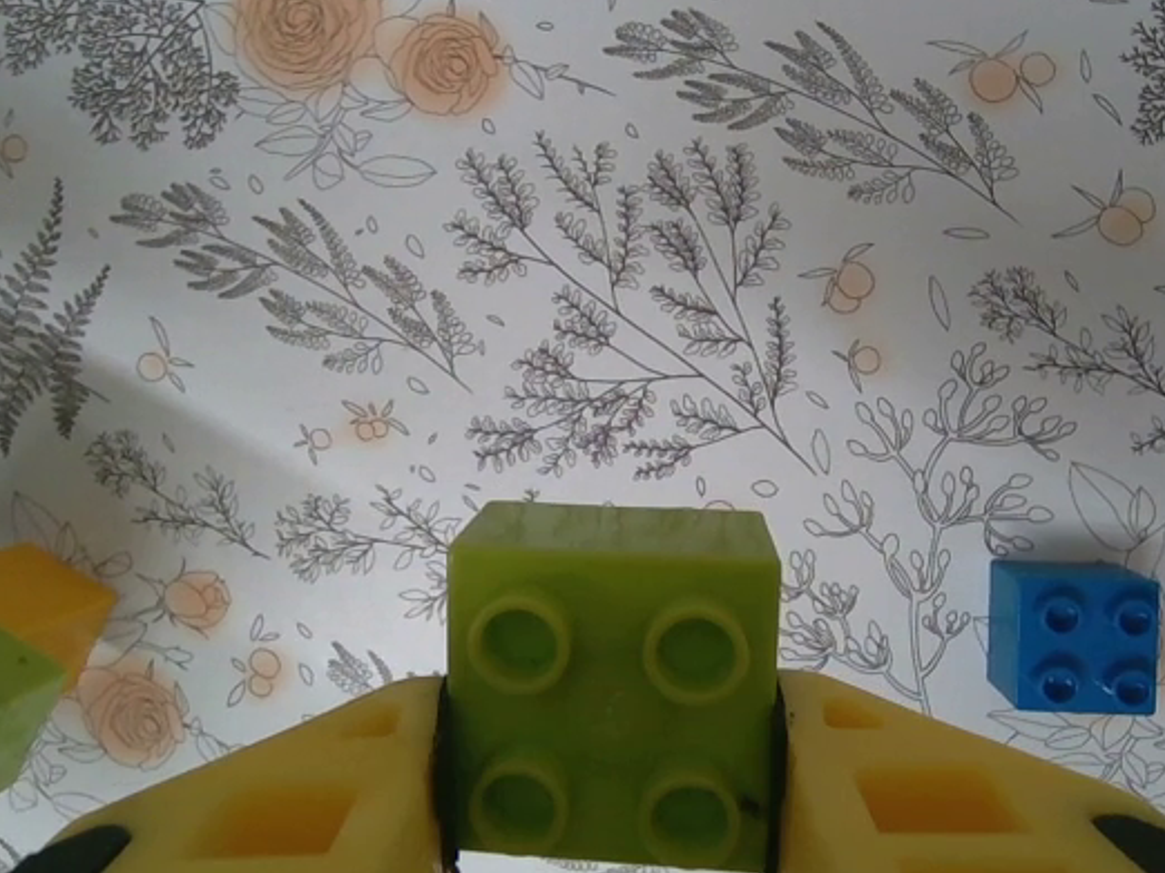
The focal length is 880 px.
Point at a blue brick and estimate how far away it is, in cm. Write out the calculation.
Position in the image: (1074, 637)
Endpoints: (1070, 713), (1076, 564)
Apparent size = √((1076 - 1070)² + (713 - 564)²) = 149 px
Physical size ≈ 3.4 cm
Distance = focal length · physical size / apparent size = 880 · 3.4 / 149 = 20.1 cm
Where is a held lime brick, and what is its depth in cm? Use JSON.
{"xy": [612, 695], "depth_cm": 8.1}
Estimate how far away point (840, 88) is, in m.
0.220
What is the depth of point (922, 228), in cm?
21.9
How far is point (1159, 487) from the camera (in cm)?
21.5
